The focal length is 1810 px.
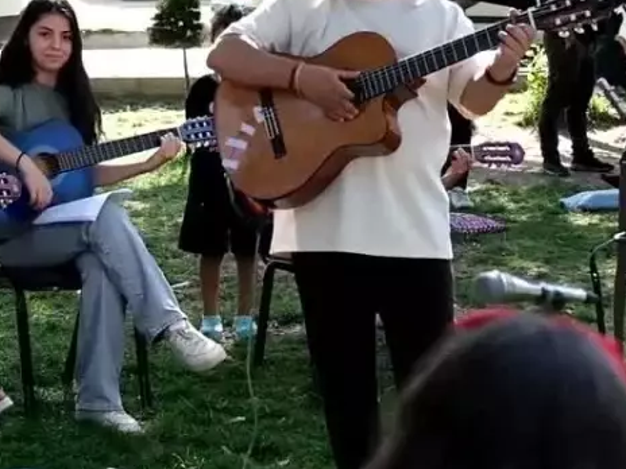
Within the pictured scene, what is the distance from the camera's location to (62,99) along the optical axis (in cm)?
590

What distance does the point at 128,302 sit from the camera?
5959 millimetres

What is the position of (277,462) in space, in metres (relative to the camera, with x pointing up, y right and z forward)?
(-0.69, -0.11, 5.46)

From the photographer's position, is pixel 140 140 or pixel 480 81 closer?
pixel 480 81

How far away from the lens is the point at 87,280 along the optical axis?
5880 mm

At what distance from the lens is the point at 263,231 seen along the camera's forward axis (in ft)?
22.2

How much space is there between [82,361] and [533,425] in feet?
14.3

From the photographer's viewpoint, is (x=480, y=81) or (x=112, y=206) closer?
(x=480, y=81)

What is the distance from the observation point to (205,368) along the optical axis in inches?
243

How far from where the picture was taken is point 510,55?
164 inches

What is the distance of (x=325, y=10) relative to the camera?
4.38m

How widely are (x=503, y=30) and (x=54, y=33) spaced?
205 cm

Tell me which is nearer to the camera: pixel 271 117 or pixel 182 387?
pixel 271 117

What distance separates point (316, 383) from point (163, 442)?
69 cm

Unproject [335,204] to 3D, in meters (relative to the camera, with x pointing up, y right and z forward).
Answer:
(0.07, 0.05, 4.32)

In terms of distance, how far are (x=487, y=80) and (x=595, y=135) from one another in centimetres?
862

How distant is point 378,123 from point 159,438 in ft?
5.82

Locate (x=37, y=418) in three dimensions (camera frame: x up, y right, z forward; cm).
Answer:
(-60, -90, 585)

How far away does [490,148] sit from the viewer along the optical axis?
5.77 metres

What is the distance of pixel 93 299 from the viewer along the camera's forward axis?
585 centimetres

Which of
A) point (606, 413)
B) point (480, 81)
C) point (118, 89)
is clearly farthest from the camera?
point (118, 89)

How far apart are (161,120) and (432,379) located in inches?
459

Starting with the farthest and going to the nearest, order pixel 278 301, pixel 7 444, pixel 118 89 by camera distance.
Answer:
pixel 118 89, pixel 278 301, pixel 7 444
